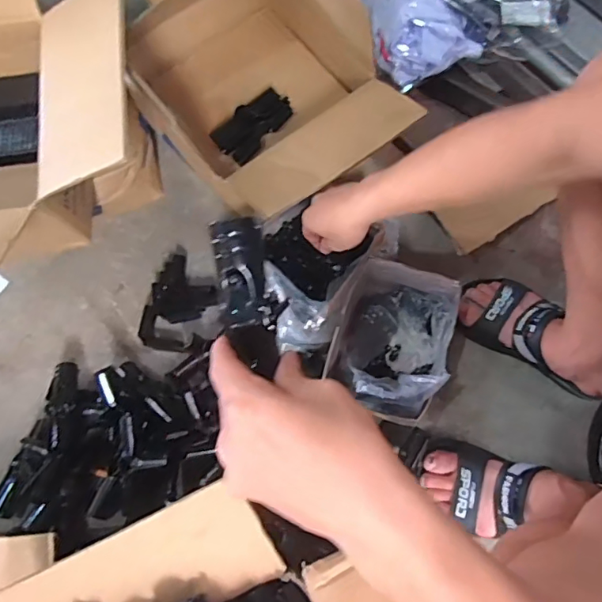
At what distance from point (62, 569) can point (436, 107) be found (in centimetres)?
80.1

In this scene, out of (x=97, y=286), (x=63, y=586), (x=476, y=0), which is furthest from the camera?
(x=97, y=286)

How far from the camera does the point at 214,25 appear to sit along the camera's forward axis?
88.1 cm

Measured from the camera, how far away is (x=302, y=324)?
686 mm

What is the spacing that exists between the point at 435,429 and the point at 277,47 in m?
0.683

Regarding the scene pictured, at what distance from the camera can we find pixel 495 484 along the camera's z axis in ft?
2.152

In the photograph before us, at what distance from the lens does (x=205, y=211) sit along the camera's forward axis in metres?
0.873

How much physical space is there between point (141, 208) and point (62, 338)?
0.239m

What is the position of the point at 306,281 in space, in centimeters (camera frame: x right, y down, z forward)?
(1.2, -3.2, 78.9)

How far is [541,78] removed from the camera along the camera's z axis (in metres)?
0.798

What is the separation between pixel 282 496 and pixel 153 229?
67.3cm

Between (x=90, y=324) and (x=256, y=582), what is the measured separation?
18.69 inches

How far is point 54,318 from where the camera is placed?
86.2cm

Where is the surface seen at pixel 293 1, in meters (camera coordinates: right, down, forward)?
(-0.010, -0.480, 0.807)

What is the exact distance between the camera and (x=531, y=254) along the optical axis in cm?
77.8

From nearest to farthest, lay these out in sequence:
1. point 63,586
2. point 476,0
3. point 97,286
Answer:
point 63,586 < point 476,0 < point 97,286

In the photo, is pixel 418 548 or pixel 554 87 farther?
pixel 554 87

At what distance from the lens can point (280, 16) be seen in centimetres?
86.3

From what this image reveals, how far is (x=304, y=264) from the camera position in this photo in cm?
80.0

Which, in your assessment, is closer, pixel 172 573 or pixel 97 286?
pixel 172 573

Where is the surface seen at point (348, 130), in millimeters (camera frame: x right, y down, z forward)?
(68, -236, 692)

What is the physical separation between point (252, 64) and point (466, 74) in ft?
1.185
